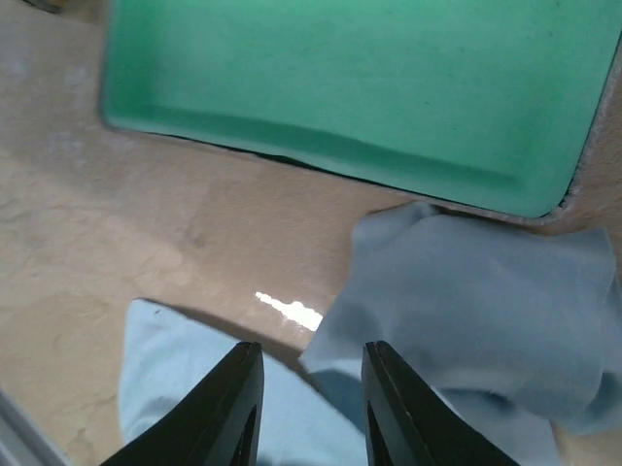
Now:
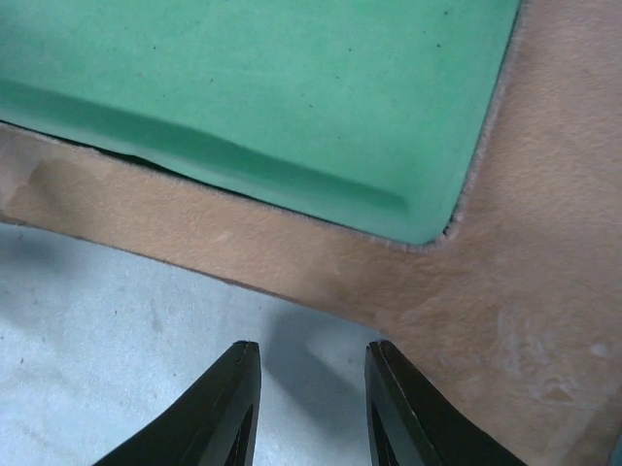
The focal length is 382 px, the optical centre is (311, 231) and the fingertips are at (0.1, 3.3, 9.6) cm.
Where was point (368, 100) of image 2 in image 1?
[480, 93]
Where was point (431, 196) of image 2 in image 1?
[544, 175]
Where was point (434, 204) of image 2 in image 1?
[548, 181]
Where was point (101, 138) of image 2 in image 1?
[256, 144]
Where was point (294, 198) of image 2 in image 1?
[416, 183]
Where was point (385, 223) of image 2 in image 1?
[500, 201]
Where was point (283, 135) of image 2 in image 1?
[402, 130]
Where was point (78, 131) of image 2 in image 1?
[239, 140]
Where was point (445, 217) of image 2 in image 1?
[560, 192]
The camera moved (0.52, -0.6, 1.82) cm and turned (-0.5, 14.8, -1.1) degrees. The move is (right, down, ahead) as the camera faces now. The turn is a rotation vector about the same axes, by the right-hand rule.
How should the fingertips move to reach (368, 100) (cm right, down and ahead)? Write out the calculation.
Match in image 1: (480, 93)
Lens distortion: small
Corrected for the turn = (480, 93) rotated by (0.5, -14.8, 1.1) degrees = (375, 102)
Shift in x = 375 − 368 = 7 px, too small to triangulate
Depth ≈ 9.3 cm
Right of the camera = (x − centre x) × depth ÷ focal length = (368 − 311) × 9.3 ÷ 382 = 1.4 cm
Down from the camera = (y − centre y) × depth ÷ focal length = (100 − 231) × 9.3 ÷ 382 = -3.2 cm
From the fingertips = (right, down, depth) − fingertips = (1.4, -3.2, 9.3) − (0.1, 3.3, 9.6) = (1.3, -6.5, -0.3) cm
Between the fingers? no
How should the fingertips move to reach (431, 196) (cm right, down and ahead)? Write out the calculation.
Match in image 1: (544, 175)
Lens distortion: small
Corrected for the turn = (544, 175) rotated by (0.5, -14.8, 1.1) degrees = (426, 181)
Shift in y = 181 − 196 = -15 px
Pixels from centre = 181 − 231 = -50 px
Depth = (focal length × move down − pixels from centre × move ahead) ÷ shift = (382 × (-0.6) − (-50) × 1.82) ÷ (-15) = (-229.2 − (-91)) ÷ (-15) = -138.2 ÷ (-15) = 9.2 cm
Right of the camera = (x − centre x) × depth ÷ focal length = (431 − 311) × 9.2 ÷ 382 = 2.9 cm
Down from the camera = (y − centre y) × depth ÷ focal length = (196 − 231) × 9.2 ÷ 382 = -0.8 cm
From the fingertips = (right, down, depth) − fingertips = (2.9, -0.8, 9.2) − (0.1, 3.3, 9.6) = (2.8, -4.1, -0.4) cm
Between the fingers? no
